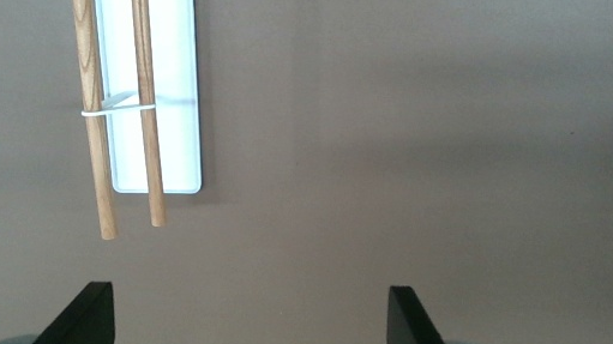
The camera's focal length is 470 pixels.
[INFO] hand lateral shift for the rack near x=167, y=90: left 4.6 inches
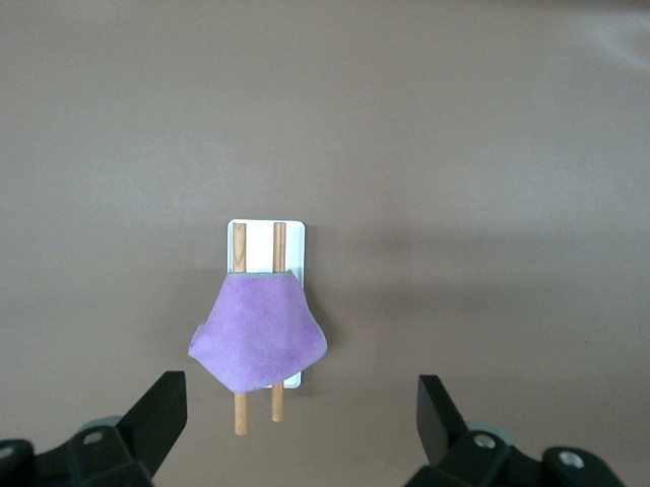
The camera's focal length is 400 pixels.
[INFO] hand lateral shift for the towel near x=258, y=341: left 2.6 inches
